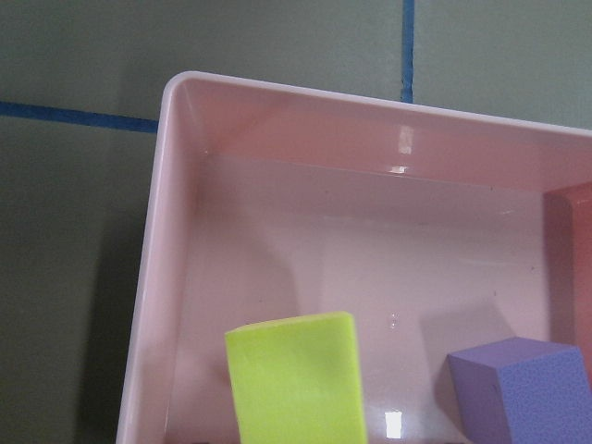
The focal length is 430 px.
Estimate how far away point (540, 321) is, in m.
0.338
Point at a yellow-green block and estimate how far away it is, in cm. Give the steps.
Location: (294, 365)
Opposite edges: (232, 390), (359, 376)
Size in the image = √((359 − 232)² + (390 − 376)²) = 128 px
Physical size ≈ 4.9 cm
Depth = focal length × physical size / size in the image = 430 × 4.9 / 128 = 16.5 cm
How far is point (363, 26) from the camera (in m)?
0.354
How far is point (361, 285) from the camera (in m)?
0.320
